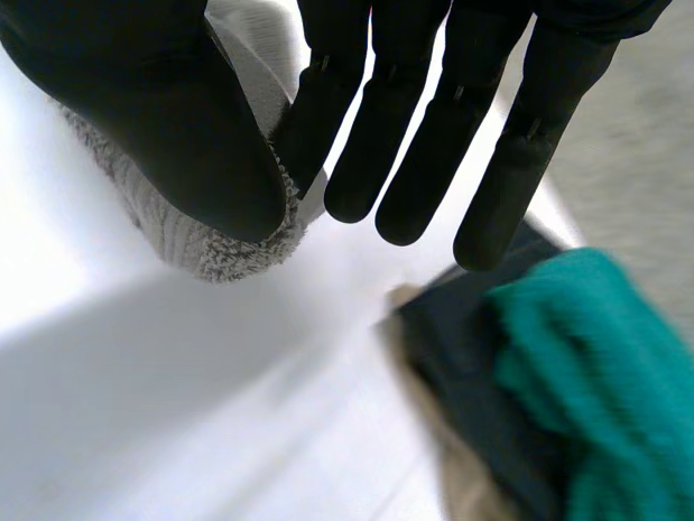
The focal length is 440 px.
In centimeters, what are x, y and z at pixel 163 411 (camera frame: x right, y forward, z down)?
(-8.8, 21.0, 7.3)

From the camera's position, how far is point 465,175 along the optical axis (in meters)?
0.468

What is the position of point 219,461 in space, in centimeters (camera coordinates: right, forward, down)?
(-6.3, 21.7, 9.9)

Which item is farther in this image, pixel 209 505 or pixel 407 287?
pixel 407 287

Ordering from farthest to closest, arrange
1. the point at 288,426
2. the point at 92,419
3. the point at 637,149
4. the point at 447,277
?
the point at 637,149 > the point at 447,277 > the point at 288,426 > the point at 92,419

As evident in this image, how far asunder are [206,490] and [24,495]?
0.239 ft

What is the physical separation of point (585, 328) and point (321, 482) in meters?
0.159

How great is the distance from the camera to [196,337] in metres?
0.231

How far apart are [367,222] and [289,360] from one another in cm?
12.5

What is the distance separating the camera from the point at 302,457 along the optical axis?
0.241 meters

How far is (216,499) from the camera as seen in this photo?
8.29 inches

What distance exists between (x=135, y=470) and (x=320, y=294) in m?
0.138

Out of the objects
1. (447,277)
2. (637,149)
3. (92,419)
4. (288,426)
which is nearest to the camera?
(92,419)

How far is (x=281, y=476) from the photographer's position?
23.1cm

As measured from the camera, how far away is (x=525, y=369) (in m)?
0.240

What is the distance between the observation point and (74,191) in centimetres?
22.4

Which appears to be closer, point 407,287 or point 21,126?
point 21,126

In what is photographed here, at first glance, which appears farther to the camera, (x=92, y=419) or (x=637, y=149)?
(x=637, y=149)

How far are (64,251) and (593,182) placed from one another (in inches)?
24.49

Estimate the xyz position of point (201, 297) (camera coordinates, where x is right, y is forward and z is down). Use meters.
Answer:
(-0.079, 0.240, 0.020)

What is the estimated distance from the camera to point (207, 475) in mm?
212

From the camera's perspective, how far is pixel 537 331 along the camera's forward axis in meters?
0.213

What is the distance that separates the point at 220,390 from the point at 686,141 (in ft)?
1.946
